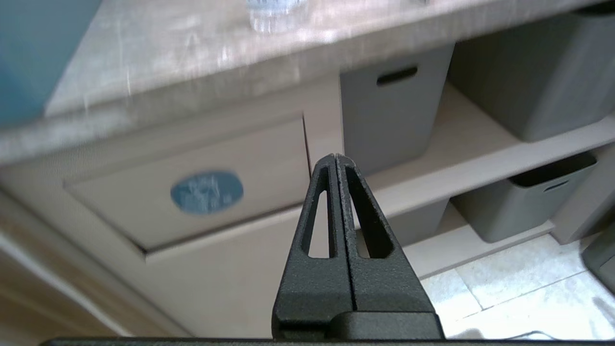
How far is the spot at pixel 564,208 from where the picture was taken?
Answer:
0.984 meters.
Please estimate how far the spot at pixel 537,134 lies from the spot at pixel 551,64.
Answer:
Around 0.176 meters, point to point.
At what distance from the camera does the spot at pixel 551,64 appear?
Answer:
0.620 meters from the camera.
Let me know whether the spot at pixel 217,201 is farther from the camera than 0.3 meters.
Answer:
yes
